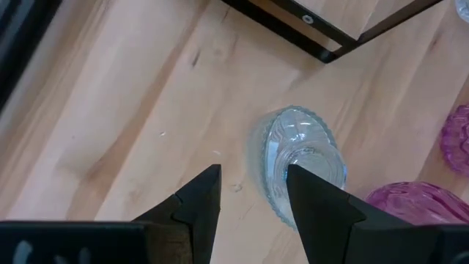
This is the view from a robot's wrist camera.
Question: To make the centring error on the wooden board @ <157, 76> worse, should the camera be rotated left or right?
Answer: right

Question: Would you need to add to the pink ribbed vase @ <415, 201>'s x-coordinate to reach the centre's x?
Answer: no

